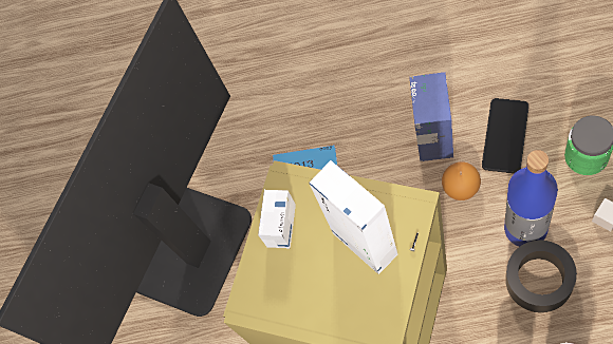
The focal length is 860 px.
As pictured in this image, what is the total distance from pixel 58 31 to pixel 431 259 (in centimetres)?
99.9

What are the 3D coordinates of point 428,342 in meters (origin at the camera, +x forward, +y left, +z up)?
(1.441, -0.207, -0.289)

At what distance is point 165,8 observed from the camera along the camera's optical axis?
1249 mm

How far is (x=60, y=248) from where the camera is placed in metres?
1.182

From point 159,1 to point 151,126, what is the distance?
1.978ft

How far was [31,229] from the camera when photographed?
5.514 feet

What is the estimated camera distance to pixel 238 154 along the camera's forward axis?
5.454 feet

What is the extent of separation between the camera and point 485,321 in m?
1.453

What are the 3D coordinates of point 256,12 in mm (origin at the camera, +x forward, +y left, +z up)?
(1782, 103, 329)

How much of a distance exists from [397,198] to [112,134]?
16.14 inches

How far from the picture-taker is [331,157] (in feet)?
5.293

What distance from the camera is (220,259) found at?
1574mm

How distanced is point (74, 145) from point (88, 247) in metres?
0.537

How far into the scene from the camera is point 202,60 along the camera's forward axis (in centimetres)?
140.3

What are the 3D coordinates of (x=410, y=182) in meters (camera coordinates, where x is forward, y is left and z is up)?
(1.576, -0.191, -0.018)

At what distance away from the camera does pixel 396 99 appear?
5.402 ft

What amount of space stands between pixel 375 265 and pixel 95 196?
16.42 inches

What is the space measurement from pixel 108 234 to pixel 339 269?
0.372m
